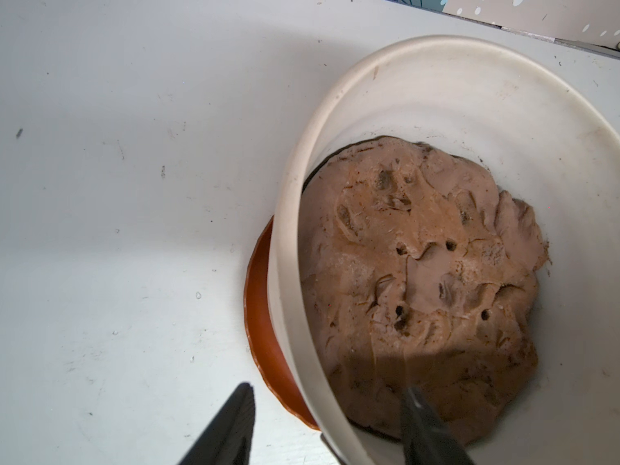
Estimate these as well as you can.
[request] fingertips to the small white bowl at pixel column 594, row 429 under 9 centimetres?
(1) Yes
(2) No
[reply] (2) No
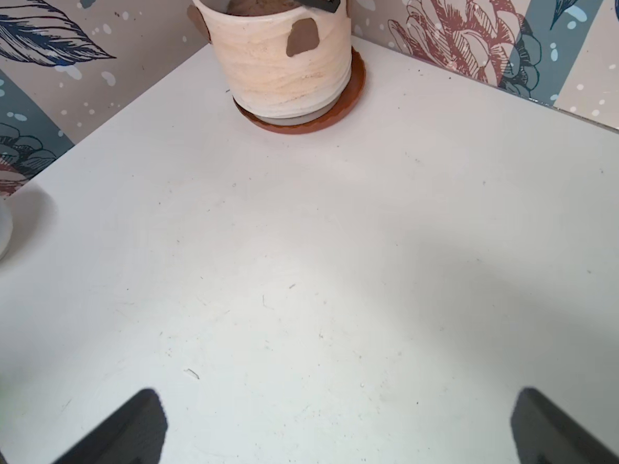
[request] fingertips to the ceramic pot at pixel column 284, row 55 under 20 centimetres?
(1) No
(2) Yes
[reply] (1) No
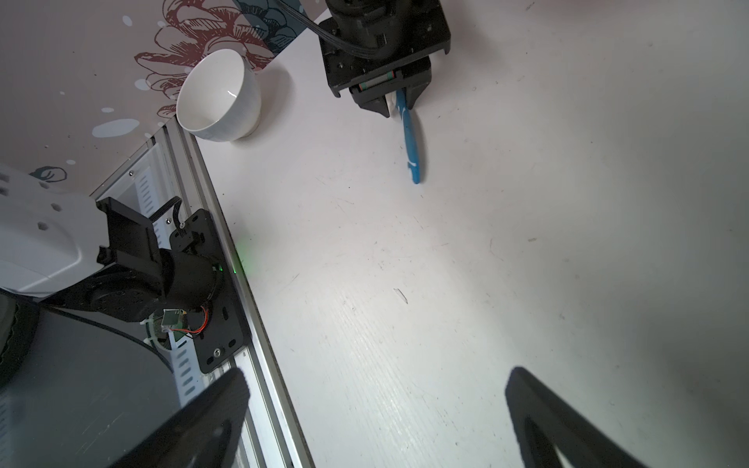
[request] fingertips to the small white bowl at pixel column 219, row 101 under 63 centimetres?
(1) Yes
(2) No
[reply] (1) Yes
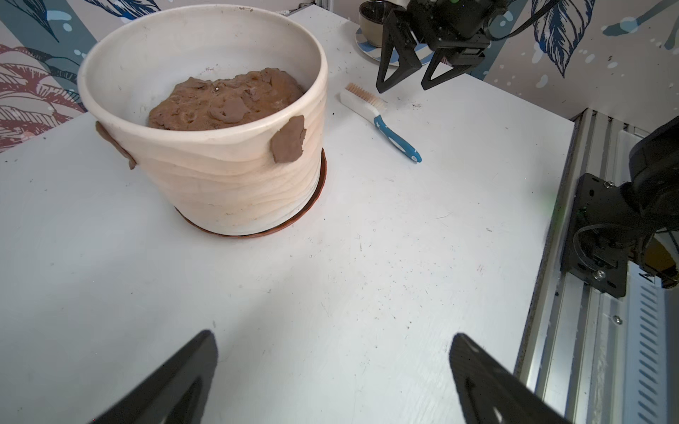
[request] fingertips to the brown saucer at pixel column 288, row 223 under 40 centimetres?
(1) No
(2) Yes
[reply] (2) Yes
